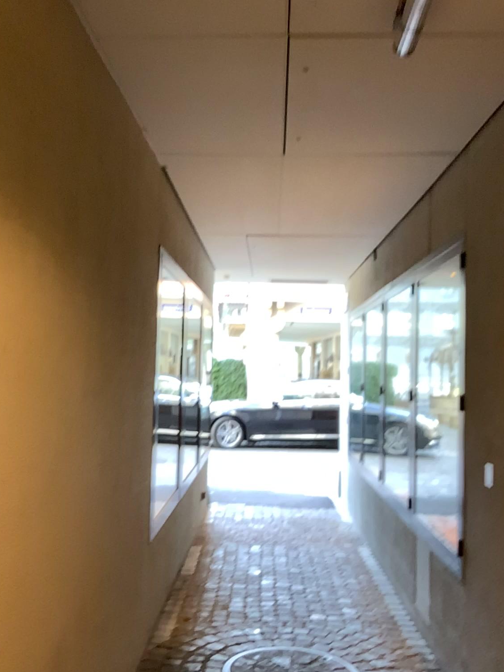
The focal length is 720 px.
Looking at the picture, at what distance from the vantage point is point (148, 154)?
359 cm

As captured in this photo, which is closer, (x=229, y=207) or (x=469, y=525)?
(x=469, y=525)

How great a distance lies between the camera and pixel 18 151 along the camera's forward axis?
5.82 ft

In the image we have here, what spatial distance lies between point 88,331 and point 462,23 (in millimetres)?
1581

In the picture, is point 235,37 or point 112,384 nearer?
point 235,37

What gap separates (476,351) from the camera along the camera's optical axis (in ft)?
10.1

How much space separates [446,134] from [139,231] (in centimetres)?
147

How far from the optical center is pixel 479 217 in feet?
10.2

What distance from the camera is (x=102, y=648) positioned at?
2765 mm

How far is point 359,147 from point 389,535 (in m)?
2.69

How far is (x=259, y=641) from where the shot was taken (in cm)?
386

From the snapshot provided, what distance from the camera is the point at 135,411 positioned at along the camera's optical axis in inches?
134

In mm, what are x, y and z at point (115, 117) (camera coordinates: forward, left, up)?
(2796, 536, 858)

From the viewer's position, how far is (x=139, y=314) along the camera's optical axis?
3.43 m

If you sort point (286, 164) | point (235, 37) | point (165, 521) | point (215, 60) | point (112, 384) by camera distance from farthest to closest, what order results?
point (165, 521) → point (286, 164) → point (112, 384) → point (215, 60) → point (235, 37)

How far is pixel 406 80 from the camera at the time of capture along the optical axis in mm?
2683

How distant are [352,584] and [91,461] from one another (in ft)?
9.57

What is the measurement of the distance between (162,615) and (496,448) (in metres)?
2.33

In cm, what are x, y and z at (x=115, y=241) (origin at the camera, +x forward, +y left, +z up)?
(284, 54, 38)

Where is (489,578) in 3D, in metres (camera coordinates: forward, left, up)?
(2.95, -0.96, -0.98)

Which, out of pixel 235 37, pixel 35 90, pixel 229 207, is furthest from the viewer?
pixel 229 207

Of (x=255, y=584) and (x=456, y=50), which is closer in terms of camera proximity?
(x=456, y=50)

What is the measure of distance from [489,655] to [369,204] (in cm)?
279
